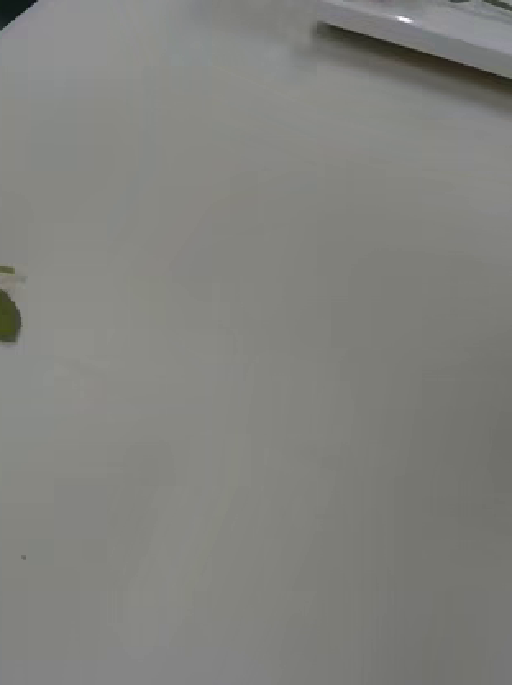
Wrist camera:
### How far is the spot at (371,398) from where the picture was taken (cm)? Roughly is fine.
40 cm

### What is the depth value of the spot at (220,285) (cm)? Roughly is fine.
45 cm

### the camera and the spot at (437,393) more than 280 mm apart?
yep

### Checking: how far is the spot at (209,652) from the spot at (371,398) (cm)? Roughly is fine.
18 cm

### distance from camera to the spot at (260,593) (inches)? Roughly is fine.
13 in

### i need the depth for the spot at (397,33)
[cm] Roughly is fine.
62 cm

